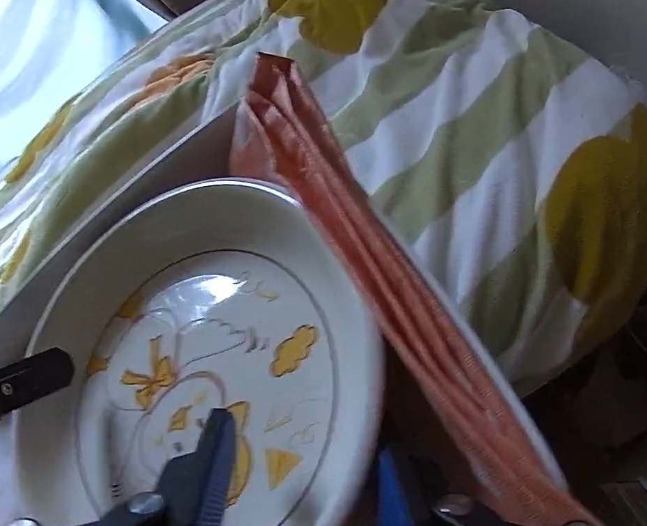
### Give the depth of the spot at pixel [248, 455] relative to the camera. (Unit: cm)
13.6

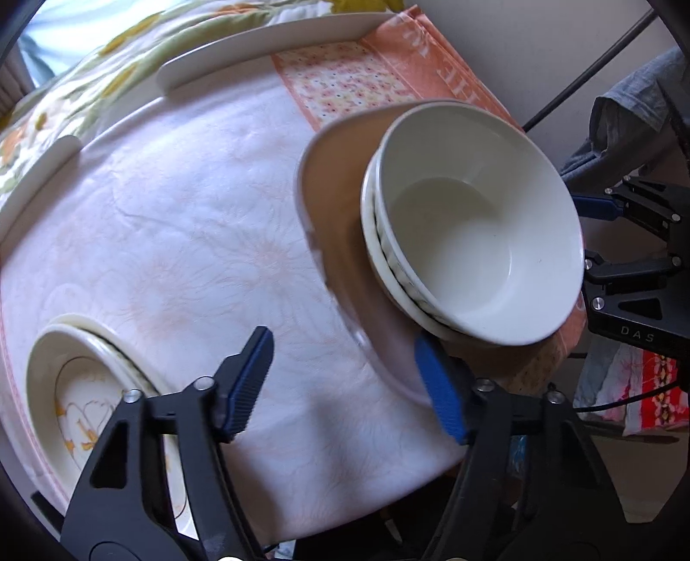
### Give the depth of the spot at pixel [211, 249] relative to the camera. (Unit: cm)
15.5

